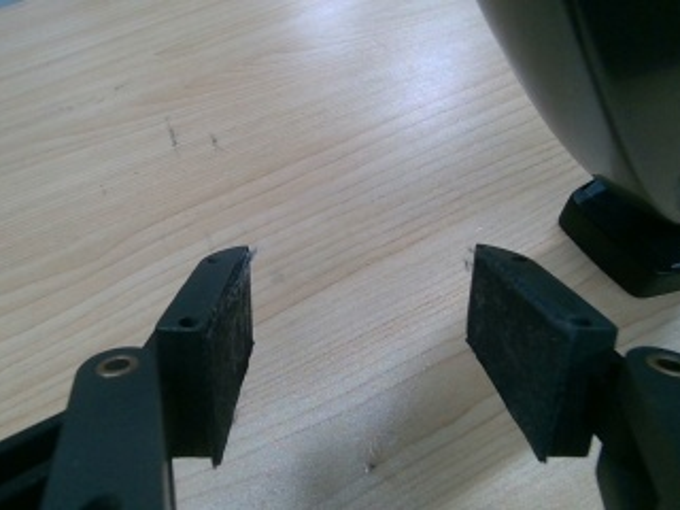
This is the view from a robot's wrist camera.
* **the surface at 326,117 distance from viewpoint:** 25 centimetres.
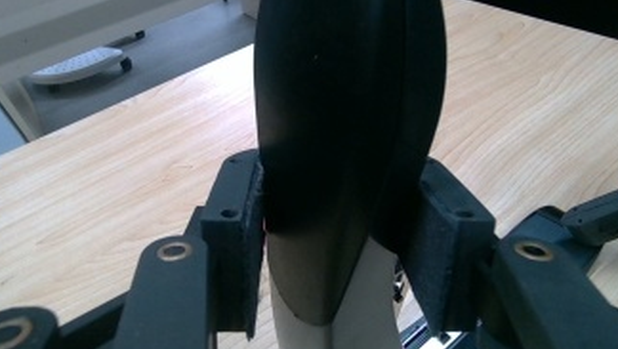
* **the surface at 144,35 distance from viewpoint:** 204 centimetres.
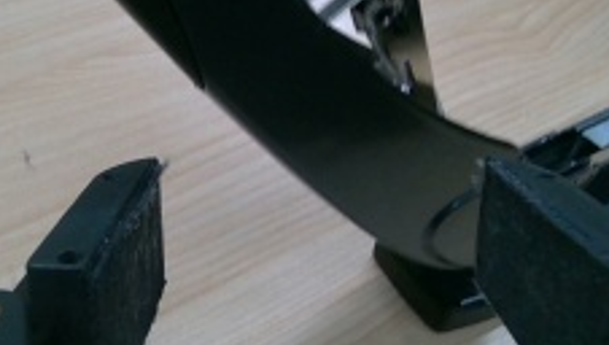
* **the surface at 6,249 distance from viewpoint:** 24 centimetres.
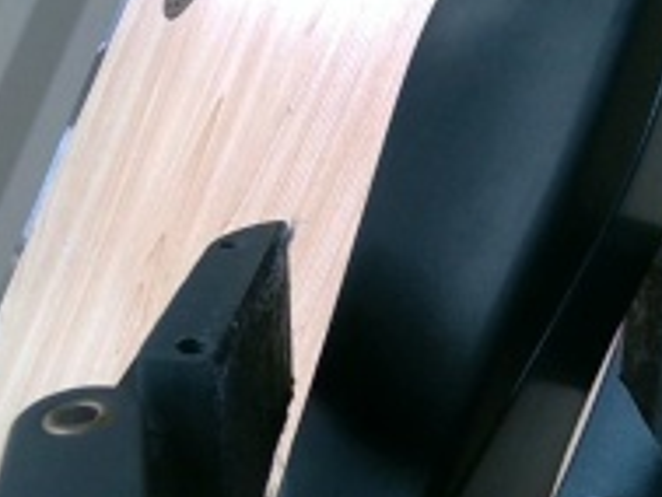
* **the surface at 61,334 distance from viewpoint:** 43 centimetres.
